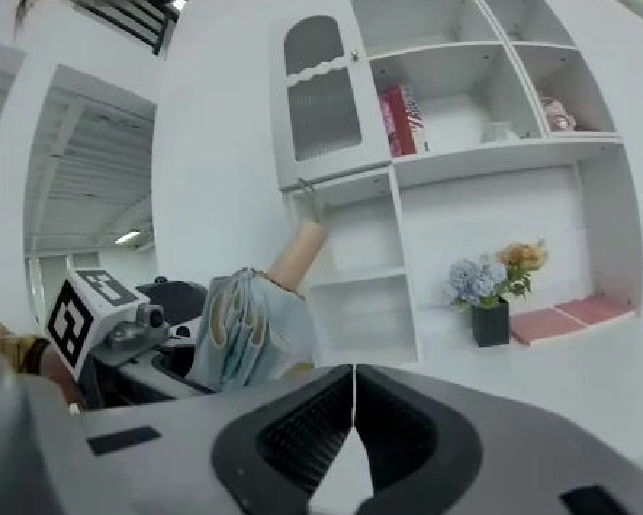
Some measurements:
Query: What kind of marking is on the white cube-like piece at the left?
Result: Black and white square marker patterns
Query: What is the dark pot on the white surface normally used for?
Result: Holding flowers or plants
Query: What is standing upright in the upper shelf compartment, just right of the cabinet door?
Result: Books with red covers or spines are standing there.
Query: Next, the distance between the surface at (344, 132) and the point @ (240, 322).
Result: 50.0 cm
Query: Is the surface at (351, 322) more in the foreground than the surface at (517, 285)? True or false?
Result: False
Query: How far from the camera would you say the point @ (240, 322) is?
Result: 13.7 cm
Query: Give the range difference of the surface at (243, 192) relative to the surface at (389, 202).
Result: 22.4 cm
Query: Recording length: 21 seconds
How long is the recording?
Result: 21 seconds
